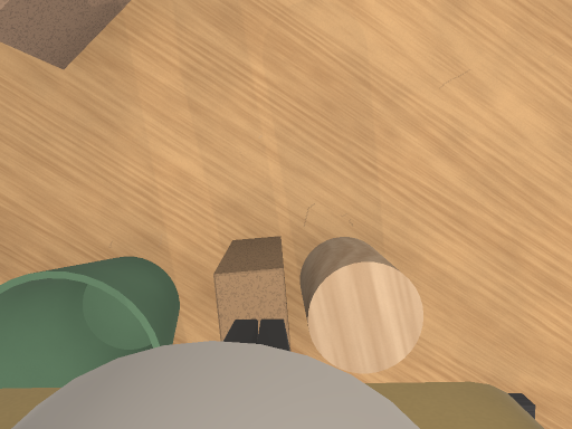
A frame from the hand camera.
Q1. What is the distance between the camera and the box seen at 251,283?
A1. ~6.9 in.

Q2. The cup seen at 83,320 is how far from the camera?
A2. ~10.0 in.

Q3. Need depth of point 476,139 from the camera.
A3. ~9.9 in.

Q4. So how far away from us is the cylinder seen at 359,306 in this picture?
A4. ~7.6 in.

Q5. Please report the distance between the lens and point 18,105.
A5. ~9.6 in.

